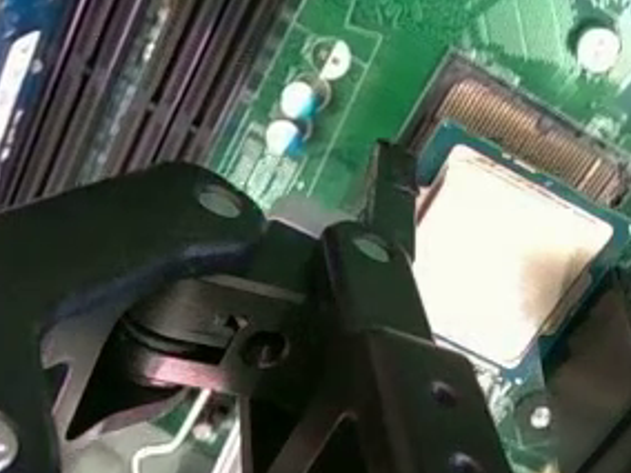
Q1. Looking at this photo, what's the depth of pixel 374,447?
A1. 8.0 cm

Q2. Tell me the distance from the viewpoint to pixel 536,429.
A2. 18.9 cm

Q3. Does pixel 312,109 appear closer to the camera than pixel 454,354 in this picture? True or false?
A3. false

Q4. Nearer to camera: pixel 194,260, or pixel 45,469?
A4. pixel 45,469

